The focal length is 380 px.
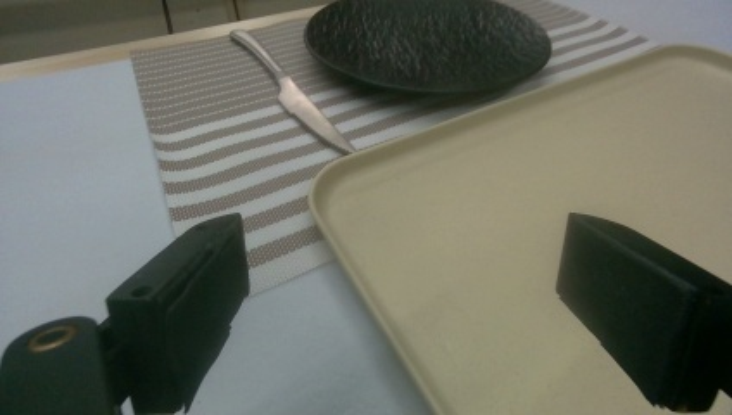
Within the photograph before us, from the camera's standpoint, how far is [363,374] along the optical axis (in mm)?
153

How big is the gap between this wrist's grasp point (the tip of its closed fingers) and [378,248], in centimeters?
7.9

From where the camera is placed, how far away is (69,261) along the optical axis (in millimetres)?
184

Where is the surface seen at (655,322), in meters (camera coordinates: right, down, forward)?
(0.052, 0.021, 0.067)

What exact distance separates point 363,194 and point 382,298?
66mm

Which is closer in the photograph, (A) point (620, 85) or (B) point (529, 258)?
(B) point (529, 258)

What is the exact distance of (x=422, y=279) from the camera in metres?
0.18

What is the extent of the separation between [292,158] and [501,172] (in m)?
0.13

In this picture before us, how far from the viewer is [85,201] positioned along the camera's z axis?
0.21 metres

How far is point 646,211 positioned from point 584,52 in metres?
0.20

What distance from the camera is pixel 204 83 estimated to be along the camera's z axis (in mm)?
305

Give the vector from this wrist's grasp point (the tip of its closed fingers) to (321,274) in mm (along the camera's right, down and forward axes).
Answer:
(-31, 25, 70)

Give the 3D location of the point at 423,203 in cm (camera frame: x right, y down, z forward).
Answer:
(3.2, -0.3, 21.2)

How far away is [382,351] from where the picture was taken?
0.16 metres

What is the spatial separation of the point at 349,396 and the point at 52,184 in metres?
0.21

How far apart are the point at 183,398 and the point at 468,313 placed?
0.13 m

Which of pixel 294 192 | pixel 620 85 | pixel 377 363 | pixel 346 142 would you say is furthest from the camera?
pixel 620 85

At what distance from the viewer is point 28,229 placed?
19.8 centimetres

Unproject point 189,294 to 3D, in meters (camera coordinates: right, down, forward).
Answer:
(-0.032, 0.016, 0.068)

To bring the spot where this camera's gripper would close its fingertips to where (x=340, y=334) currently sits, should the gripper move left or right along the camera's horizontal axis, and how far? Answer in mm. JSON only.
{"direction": "left", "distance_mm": 21}

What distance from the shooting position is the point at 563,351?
0.520ft

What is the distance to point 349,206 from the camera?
8.22 inches

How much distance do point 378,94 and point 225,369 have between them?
0.22m

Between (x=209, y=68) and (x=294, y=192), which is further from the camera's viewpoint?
(x=209, y=68)

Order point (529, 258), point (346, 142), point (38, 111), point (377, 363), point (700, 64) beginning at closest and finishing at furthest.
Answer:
point (377, 363)
point (529, 258)
point (346, 142)
point (38, 111)
point (700, 64)

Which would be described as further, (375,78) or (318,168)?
(375,78)

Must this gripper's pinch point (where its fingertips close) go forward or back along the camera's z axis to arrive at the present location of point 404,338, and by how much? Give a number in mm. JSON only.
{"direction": "forward", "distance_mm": 48}
